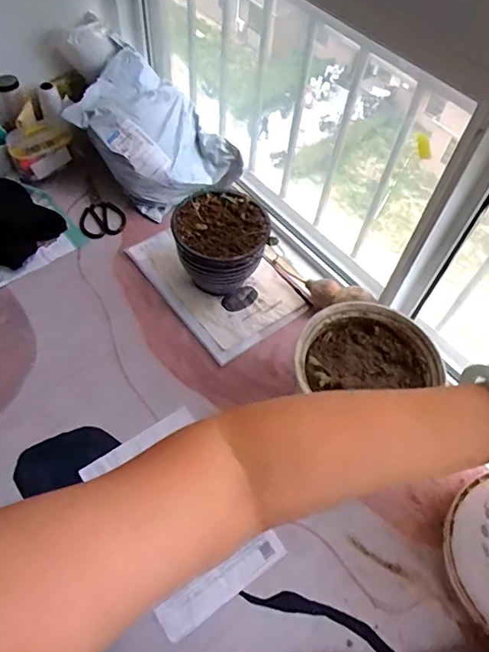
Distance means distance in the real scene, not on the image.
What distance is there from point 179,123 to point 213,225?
1.113 feet

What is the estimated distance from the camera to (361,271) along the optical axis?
1025mm

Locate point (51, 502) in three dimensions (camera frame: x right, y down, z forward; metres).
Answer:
(-0.097, 0.089, 0.238)

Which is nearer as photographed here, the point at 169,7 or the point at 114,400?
the point at 114,400

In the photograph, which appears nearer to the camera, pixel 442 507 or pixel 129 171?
pixel 442 507

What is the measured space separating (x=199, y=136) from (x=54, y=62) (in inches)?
14.30

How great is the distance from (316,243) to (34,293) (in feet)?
1.99

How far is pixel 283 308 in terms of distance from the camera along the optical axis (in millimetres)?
991

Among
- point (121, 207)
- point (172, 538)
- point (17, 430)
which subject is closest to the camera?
point (172, 538)

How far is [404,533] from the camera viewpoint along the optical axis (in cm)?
76.3

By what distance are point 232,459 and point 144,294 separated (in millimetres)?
745

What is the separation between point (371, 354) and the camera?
77.8 cm

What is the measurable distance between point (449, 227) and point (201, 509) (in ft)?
1.99

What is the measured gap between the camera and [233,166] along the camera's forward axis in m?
1.10

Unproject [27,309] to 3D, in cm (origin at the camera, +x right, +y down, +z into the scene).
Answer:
(-41.8, -3.2, 91.1)

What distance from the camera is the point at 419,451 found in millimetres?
295

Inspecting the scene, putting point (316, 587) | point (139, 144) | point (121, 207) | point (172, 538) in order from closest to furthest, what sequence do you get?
point (172, 538) < point (316, 587) < point (139, 144) < point (121, 207)

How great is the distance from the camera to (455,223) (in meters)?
0.70

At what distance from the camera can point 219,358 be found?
0.90 m

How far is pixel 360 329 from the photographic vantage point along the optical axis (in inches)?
30.90

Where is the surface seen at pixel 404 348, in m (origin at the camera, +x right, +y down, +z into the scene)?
(0.260, 0.036, 0.783)

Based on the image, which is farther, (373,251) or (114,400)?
(373,251)

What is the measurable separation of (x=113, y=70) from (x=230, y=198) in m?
0.47
